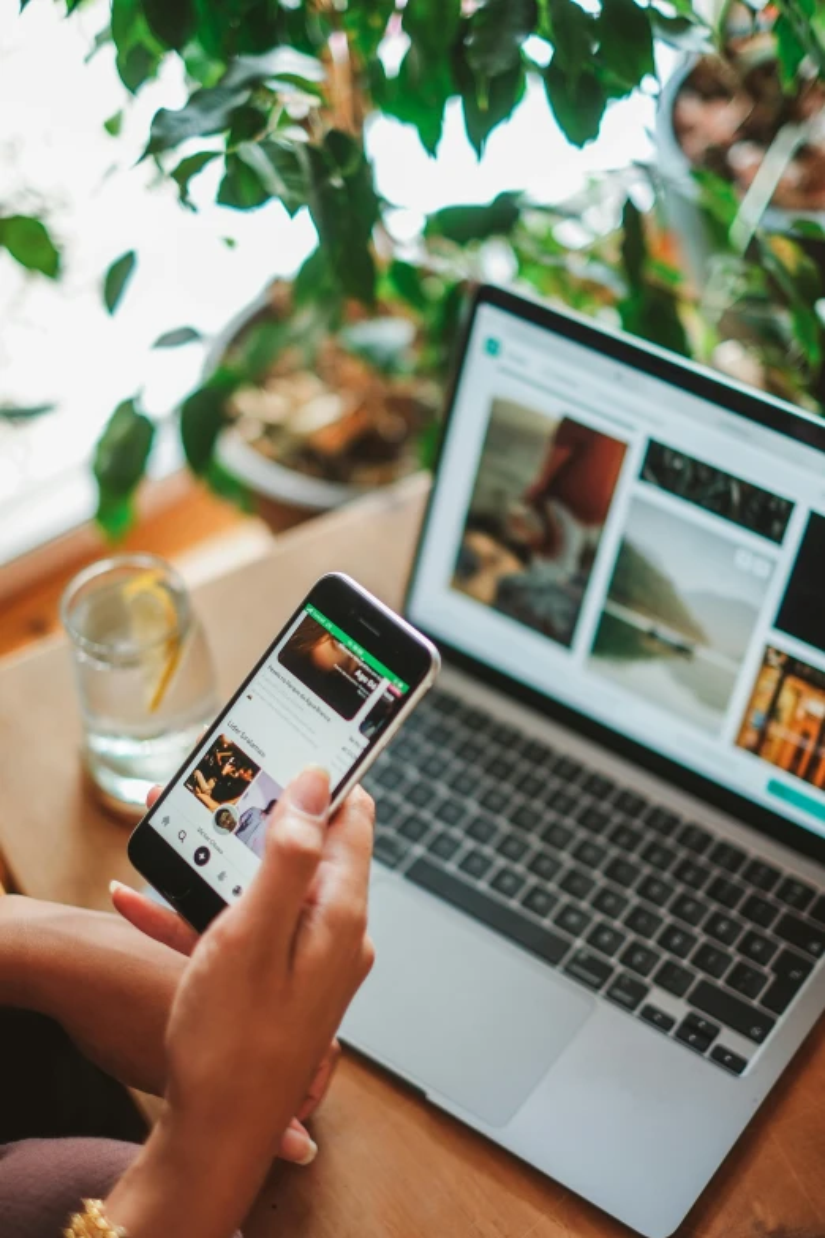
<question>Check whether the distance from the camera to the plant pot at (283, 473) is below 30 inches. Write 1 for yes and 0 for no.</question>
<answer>0</answer>
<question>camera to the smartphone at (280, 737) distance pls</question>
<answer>That's 71.4 centimetres.</answer>
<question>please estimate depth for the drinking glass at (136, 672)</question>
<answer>Its depth is about 80.0 centimetres.</answer>
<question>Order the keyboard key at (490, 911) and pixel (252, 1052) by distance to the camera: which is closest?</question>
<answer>That's pixel (252, 1052).</answer>
